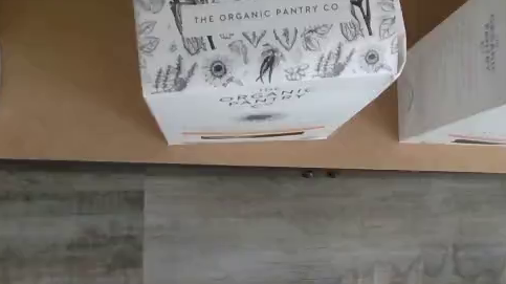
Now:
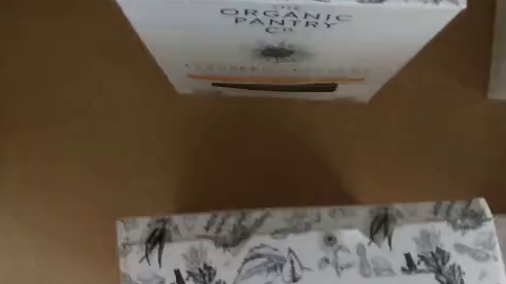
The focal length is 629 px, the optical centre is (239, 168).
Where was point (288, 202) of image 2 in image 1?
hidden
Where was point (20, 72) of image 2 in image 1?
out of view
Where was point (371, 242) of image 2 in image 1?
out of view
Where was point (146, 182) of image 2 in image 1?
hidden
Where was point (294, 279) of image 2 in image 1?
out of view
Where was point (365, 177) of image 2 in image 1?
hidden
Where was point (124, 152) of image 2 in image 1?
[118, 6]
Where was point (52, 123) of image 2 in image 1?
out of view
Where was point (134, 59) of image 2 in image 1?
out of view
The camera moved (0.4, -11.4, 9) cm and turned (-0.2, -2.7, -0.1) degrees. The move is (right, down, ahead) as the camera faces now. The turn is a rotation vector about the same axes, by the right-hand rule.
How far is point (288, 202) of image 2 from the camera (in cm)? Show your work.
In image 1: hidden, so can't triangulate
Depth ~ 38.7 cm
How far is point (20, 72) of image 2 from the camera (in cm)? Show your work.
In image 1: out of view, so can't triangulate
Depth ~ 39.5 cm
